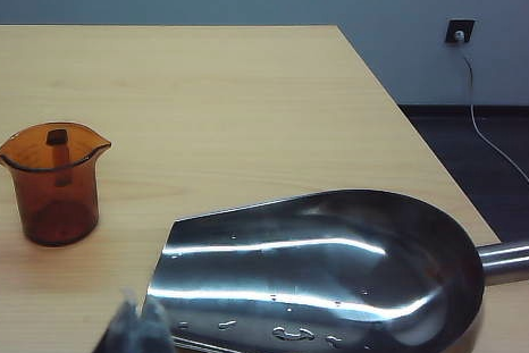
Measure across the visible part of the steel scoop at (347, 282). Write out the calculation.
True size ≈ 16.2 cm
Edge pixels: (161, 253), (481, 304)
Size in the image = √((481 − 161)² + (304 − 253)²) = 324 px
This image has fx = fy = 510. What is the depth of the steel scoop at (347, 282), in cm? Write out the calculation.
Distance = focal length × true size / size in the image = 510 × 16.2 / 324 = 25.5 cm
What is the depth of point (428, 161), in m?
0.420
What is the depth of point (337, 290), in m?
0.271
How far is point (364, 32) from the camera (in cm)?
186.3
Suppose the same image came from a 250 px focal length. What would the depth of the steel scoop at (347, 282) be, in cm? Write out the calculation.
Distance = focal length × true size / size in the image = 250 × 16.2 / 324 = 12.5 cm
